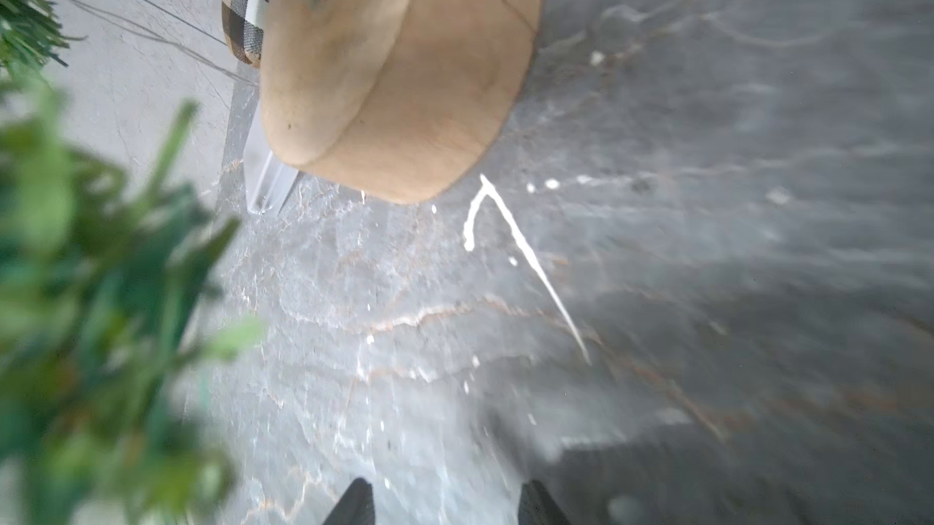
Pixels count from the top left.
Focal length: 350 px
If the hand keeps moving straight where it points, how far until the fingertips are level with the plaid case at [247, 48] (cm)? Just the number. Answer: 22.4
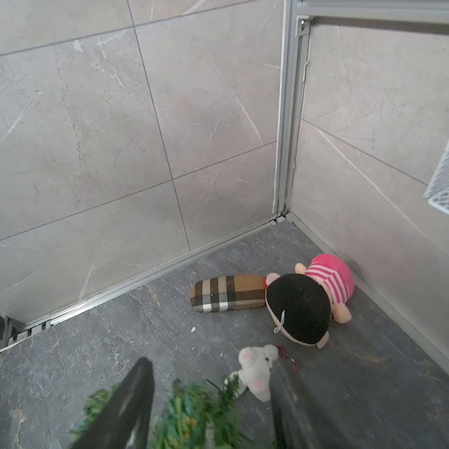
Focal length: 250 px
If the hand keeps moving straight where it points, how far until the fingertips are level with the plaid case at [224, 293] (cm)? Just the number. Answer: 31.6
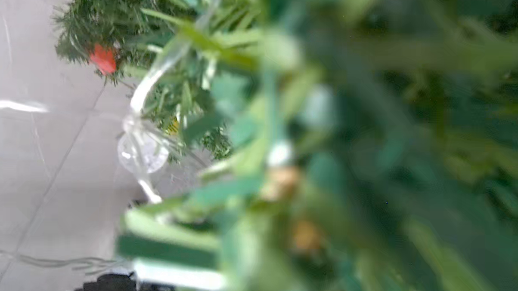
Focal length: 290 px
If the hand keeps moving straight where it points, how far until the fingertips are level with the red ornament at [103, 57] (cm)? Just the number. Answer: 26.7
